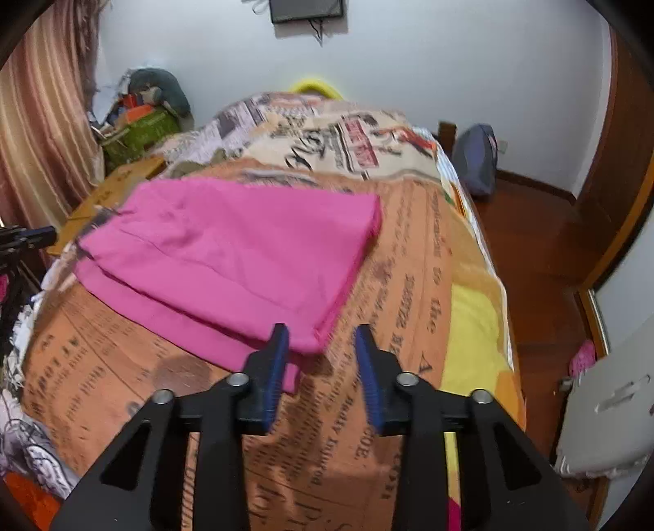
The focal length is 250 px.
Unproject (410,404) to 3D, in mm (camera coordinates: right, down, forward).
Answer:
(28, 40, 65)

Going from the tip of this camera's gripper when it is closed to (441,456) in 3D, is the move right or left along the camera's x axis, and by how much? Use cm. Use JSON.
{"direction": "right", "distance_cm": 2.9}

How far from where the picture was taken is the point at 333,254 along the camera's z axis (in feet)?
0.84

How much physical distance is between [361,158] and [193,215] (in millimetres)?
324

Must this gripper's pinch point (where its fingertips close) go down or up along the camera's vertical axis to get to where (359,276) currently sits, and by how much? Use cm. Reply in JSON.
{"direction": "up", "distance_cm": 3.1}

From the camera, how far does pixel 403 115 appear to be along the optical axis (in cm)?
76.0

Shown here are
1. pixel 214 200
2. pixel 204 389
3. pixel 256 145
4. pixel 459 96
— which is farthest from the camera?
pixel 459 96

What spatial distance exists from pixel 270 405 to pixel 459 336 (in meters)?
0.20

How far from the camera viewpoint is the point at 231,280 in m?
0.21

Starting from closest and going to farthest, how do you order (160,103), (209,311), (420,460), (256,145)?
(420,460), (209,311), (256,145), (160,103)

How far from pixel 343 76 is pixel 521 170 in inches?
54.52

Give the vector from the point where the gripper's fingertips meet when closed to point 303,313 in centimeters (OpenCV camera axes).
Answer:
(-1.4, -0.3, 6.9)

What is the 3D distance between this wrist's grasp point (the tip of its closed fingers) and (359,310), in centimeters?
9.4

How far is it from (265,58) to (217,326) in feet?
5.34

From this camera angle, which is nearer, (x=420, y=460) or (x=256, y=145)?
(x=420, y=460)

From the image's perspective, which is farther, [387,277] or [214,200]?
[214,200]

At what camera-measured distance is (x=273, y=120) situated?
1.996 feet

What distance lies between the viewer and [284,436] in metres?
0.13

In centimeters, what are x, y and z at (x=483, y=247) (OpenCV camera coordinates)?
(32.5, -4.7, 42.3)

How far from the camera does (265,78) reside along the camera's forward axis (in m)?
1.19

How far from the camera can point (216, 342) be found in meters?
0.16

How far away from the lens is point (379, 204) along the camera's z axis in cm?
32.1

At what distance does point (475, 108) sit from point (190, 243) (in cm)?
168.3

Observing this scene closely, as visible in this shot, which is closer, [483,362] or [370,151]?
[483,362]

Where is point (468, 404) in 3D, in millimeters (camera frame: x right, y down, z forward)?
(48, 43, 63)

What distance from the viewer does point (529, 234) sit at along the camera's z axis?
104.8 cm

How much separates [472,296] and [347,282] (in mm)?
142
